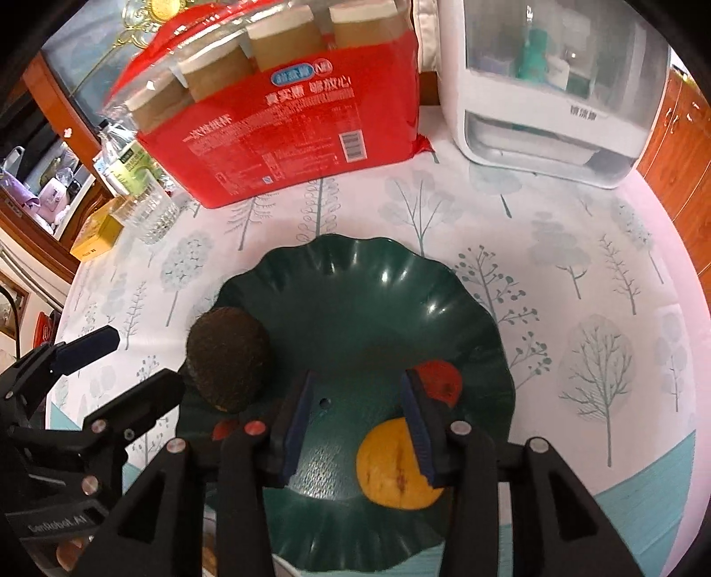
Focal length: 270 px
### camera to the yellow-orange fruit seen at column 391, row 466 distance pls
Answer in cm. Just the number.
10.9

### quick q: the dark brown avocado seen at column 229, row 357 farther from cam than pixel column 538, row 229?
nope

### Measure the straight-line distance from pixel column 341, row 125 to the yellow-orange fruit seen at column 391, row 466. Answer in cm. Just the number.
26.5

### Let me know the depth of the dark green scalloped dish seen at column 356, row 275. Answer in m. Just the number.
0.200

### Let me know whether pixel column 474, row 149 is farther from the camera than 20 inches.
nope

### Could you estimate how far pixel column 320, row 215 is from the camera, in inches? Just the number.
10.1

